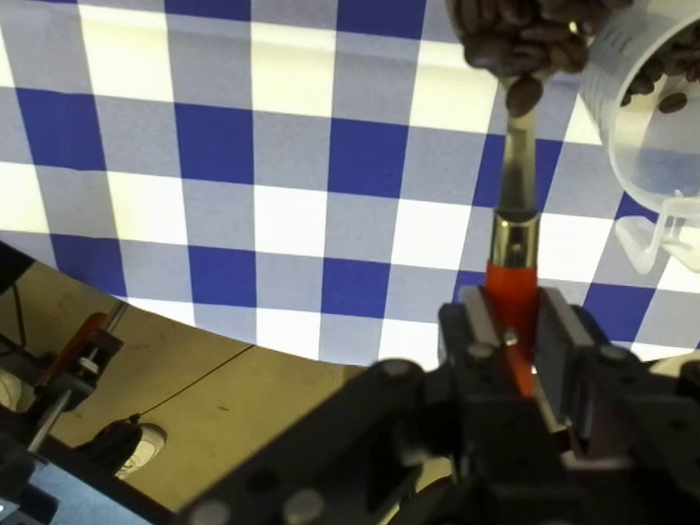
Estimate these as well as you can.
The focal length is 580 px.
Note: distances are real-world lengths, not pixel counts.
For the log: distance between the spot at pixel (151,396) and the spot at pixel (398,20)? 156.1 cm
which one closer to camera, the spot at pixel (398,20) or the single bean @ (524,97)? the single bean @ (524,97)
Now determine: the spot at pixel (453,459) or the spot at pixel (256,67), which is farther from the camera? the spot at pixel (256,67)
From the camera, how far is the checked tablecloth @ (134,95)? 30.5 cm
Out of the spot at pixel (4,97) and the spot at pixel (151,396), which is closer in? the spot at pixel (4,97)
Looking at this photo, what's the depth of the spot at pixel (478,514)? 8.5 cm
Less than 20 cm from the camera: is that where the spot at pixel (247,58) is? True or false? false
